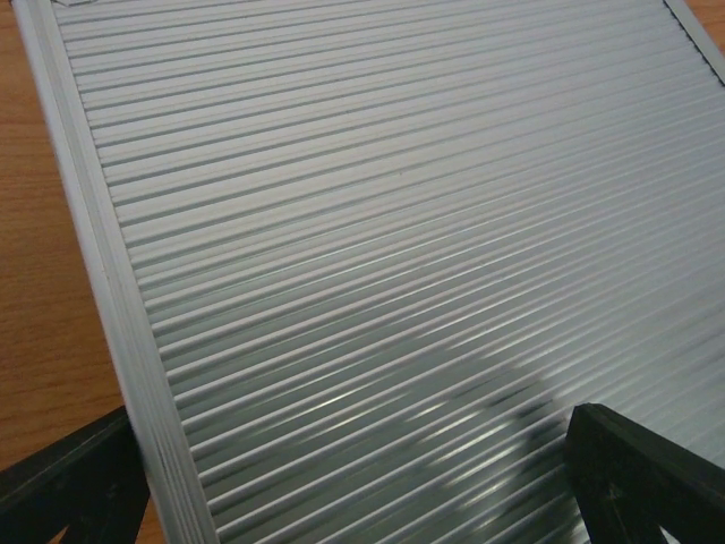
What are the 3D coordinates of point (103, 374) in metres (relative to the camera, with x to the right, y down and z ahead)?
(-0.077, 0.030, 0.132)

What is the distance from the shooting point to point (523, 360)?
98 mm

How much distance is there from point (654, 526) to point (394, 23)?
0.128 metres

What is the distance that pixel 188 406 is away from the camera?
0.082m

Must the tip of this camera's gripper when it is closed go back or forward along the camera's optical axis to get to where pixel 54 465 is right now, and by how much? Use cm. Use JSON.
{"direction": "back", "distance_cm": 2.8}

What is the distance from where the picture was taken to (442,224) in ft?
0.341

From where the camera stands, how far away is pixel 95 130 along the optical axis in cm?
9.3

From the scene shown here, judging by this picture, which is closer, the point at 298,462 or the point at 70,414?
the point at 298,462

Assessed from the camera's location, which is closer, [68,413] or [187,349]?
[187,349]

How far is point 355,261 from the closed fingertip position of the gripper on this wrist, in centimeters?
3.7

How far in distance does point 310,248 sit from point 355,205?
0.015 meters

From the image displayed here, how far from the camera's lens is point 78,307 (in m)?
0.136

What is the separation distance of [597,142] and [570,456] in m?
0.084

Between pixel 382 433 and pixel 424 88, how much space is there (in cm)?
8.5

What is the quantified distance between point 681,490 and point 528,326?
4.3 centimetres

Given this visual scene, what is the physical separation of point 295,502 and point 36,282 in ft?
0.365

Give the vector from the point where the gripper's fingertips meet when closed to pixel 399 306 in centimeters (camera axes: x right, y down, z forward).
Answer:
(0.8, -2.7, 0.1)

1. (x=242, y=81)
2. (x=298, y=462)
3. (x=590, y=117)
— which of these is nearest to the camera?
(x=298, y=462)

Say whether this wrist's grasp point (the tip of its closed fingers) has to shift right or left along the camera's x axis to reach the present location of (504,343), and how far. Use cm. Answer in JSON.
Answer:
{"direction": "right", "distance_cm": 3.2}

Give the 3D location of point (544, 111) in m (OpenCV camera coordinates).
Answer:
(0.052, -0.045, 0.122)

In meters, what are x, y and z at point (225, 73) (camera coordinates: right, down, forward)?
(-0.031, -0.048, 0.104)

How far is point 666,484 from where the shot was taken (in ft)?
0.213

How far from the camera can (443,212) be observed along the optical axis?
0.105m

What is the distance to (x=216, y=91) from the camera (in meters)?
0.102

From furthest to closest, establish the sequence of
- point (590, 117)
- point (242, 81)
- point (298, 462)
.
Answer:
point (590, 117), point (242, 81), point (298, 462)

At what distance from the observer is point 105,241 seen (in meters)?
0.087
